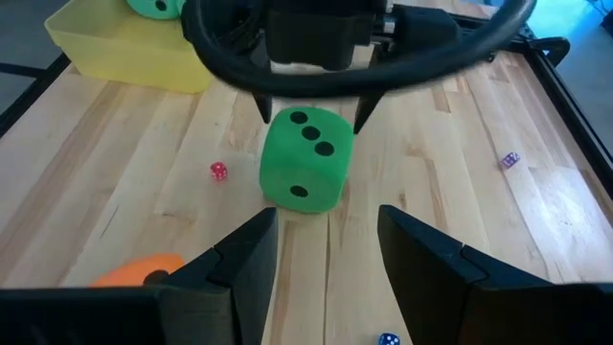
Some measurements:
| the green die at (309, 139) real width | 7.6 cm. |
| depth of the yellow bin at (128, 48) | 35.4 cm. |
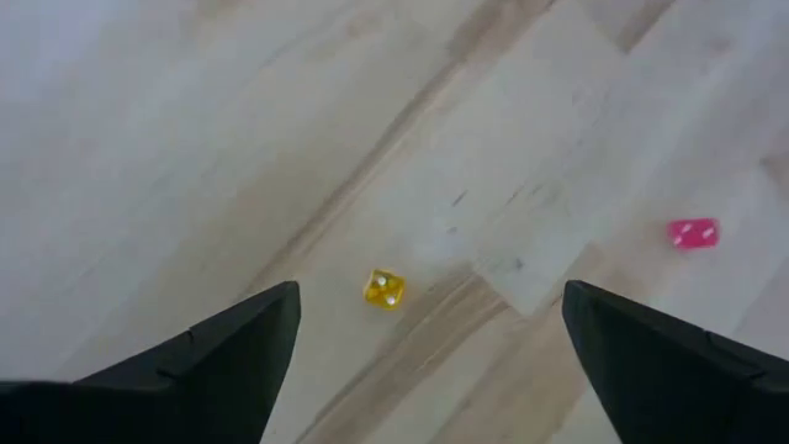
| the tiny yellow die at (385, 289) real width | 1.5 cm. |
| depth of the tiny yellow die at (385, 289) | 16.5 cm. |
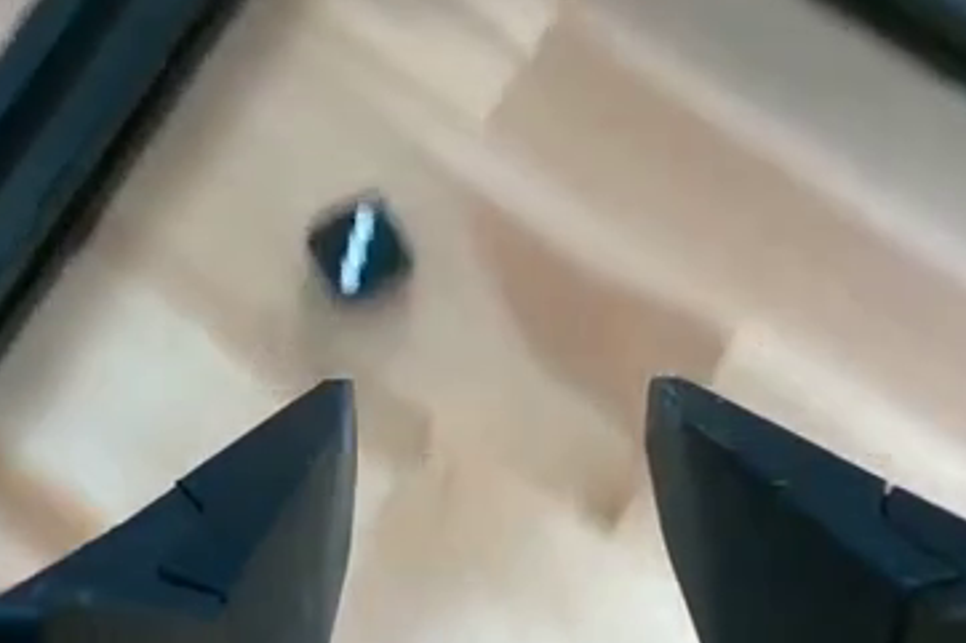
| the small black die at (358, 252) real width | 1.4 cm. |
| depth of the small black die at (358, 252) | 13.3 cm. |
